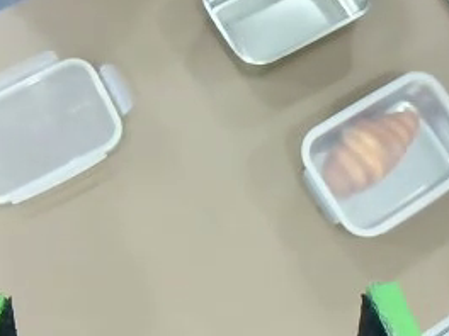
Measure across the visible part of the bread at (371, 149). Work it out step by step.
True size ≈ 7.0 cm
Endpoints: (350, 123), (389, 170)
Size in pixels = √((389 - 350)² + (170 - 123)²) = 61 px
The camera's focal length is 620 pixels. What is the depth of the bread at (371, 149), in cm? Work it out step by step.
Distance from the camera = focal length × true size / size in pixels = 620 × 7.0 / 61 = 71.1 cm
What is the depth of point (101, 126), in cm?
71.4
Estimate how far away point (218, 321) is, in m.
0.651
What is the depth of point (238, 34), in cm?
75.4
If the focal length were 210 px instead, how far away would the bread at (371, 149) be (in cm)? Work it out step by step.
Distance from the camera = focal length × true size / size in pixels = 210 × 7.0 / 61 = 24.1 cm
